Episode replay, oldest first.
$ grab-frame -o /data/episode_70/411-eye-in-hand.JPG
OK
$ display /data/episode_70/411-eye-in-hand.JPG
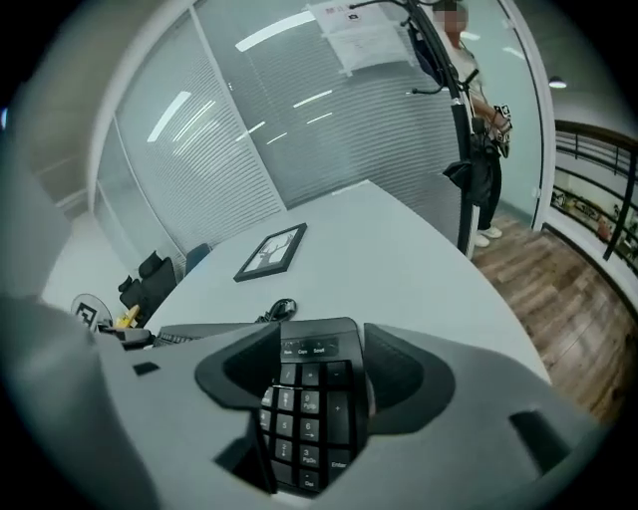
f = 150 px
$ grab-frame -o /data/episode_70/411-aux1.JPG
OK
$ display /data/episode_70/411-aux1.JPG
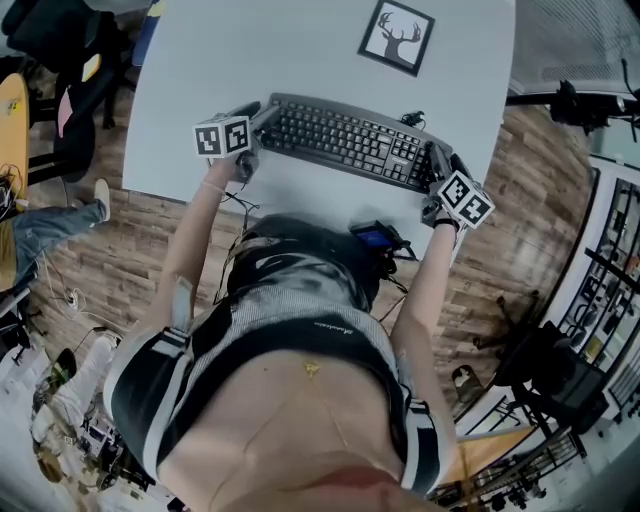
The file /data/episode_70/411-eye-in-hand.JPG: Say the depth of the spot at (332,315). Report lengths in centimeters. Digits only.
16.0

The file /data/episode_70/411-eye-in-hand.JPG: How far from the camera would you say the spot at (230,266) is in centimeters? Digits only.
43.5

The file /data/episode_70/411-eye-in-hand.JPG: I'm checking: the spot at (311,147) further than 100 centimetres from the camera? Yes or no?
No.

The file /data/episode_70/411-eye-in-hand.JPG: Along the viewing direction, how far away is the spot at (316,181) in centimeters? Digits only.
69.5

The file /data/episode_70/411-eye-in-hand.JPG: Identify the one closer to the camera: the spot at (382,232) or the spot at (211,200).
spot at (382,232)

